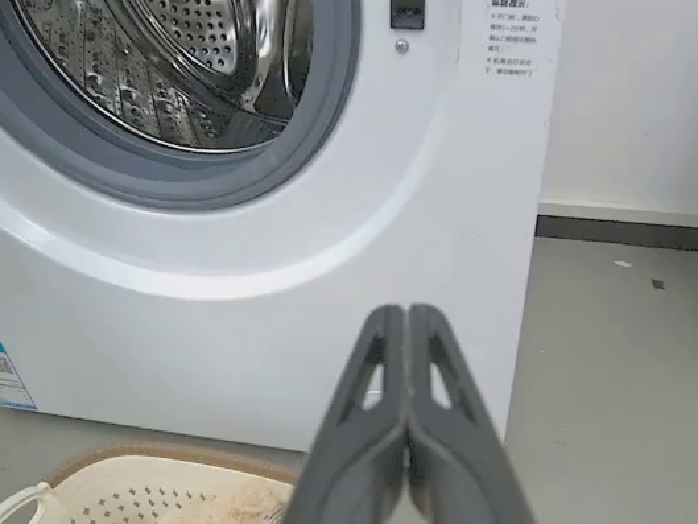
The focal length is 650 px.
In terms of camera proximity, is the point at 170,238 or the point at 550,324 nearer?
the point at 170,238

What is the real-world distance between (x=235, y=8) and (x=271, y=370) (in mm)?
476

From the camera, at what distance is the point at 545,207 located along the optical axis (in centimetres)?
102.1

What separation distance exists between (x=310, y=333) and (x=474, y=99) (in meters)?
0.260

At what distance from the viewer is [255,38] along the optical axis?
33.62 inches

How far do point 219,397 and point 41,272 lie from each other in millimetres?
206

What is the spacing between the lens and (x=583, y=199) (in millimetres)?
990

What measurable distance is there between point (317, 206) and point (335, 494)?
0.455 m

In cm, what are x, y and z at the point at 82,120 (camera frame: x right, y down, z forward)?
(-23.8, -12.7, 60.3)

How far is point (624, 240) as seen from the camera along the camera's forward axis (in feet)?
3.322

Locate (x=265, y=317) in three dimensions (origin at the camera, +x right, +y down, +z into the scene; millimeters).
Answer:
(-74, 49, 585)

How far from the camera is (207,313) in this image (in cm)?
59.9

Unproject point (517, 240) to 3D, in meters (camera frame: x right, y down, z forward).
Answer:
(0.126, -0.016, 0.477)

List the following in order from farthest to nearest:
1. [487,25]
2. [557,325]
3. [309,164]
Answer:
[557,325] → [309,164] → [487,25]

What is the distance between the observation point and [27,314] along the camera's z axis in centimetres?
66.3

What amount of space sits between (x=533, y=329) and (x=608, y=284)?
6.41 inches

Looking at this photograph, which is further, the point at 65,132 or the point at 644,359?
the point at 644,359

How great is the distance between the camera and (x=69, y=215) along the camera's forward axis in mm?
598

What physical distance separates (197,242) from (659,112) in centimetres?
67.0

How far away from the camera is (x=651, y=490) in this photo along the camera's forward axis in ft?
2.158

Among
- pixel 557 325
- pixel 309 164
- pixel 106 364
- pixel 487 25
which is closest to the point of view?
pixel 487 25

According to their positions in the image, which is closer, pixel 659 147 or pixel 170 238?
pixel 170 238

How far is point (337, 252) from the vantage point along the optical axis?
53.4 cm
